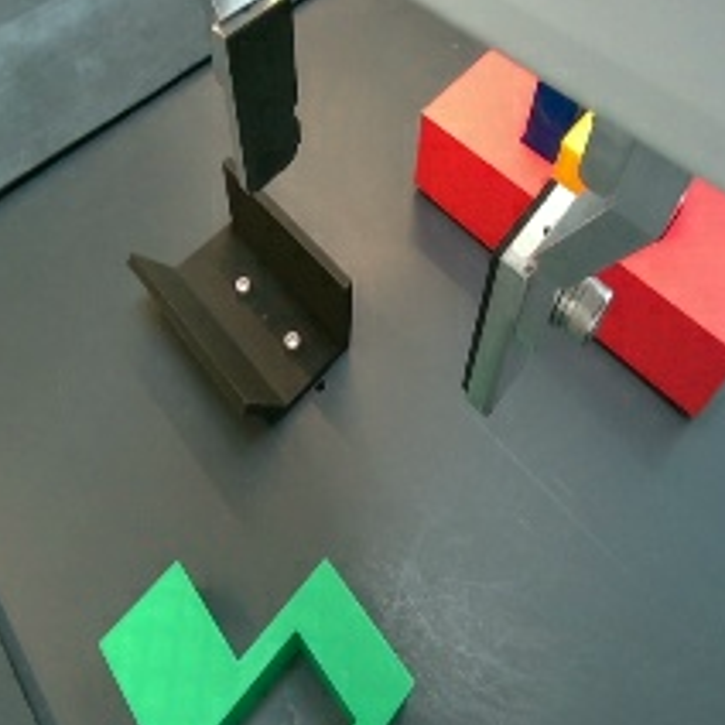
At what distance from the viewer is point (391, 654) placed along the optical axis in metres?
0.248

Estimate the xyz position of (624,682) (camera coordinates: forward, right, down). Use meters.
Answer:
(0.277, 0.134, 0.123)

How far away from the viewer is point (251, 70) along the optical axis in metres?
0.164

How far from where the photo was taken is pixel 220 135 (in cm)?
45.0

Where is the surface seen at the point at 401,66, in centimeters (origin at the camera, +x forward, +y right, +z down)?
(50.1, 3.6, -20.7)

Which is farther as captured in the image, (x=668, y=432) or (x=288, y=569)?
(x=668, y=432)

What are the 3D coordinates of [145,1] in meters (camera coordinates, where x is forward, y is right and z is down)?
(0.457, -0.190, -0.237)

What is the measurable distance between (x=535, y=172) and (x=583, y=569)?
19.2cm

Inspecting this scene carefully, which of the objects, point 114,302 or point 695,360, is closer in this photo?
point 695,360

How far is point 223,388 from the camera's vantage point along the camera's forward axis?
300 millimetres

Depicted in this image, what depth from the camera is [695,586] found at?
30.0 centimetres

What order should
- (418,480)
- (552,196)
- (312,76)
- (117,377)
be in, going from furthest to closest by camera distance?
(312,76) > (117,377) > (418,480) > (552,196)

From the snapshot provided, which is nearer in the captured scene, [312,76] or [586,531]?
[586,531]

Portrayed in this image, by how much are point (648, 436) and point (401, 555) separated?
0.169 metres

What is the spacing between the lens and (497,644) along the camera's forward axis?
0.923 feet

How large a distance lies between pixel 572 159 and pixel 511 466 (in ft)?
0.484

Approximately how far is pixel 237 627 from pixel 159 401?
0.122m

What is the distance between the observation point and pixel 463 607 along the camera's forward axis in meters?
0.289

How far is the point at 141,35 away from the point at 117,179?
0.109 m

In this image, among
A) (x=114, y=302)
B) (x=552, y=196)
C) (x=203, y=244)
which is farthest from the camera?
(x=203, y=244)

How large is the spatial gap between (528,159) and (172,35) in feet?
1.055

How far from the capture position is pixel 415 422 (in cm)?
33.8

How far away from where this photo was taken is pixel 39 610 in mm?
276
